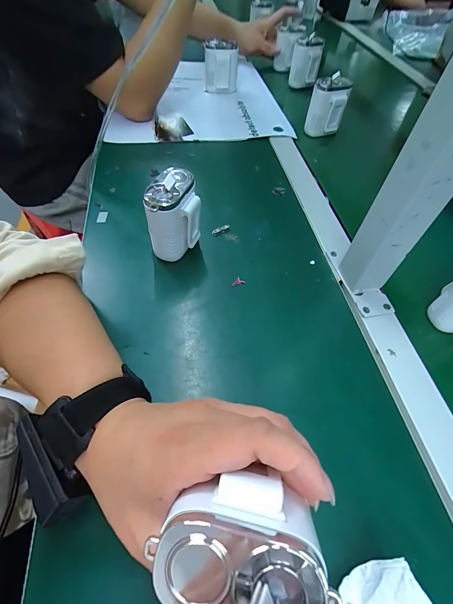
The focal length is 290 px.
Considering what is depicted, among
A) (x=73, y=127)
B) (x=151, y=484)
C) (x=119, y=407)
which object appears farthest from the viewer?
(x=73, y=127)

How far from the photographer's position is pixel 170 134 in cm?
51.5

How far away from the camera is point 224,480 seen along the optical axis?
0.129 m

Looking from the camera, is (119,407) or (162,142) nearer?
(119,407)

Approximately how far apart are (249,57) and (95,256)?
709mm

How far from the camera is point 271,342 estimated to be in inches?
11.94

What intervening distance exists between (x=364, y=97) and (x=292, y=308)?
44.89 inches

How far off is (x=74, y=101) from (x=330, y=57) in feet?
3.315

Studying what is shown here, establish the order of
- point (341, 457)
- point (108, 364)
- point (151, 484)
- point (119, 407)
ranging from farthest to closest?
point (341, 457) > point (108, 364) > point (119, 407) > point (151, 484)

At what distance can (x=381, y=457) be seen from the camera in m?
0.261

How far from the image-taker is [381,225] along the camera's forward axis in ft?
0.866

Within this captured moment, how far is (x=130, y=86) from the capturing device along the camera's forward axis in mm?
411

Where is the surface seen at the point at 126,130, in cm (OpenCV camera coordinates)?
(-17.8, -30.5, 52.0)

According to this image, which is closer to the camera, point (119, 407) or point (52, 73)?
point (119, 407)

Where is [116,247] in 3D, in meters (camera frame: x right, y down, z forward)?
(-0.141, -0.070, 0.372)

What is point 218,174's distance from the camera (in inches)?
17.93

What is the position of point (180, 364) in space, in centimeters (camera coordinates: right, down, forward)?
(-4.4, 5.9, 27.9)

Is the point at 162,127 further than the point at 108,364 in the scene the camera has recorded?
Yes

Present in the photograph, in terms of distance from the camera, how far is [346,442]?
0.274 m

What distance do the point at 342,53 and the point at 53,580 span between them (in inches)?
59.93

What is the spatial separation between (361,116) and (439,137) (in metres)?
1.170

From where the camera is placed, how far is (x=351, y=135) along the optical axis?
1195 millimetres

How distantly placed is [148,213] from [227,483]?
0.245 meters
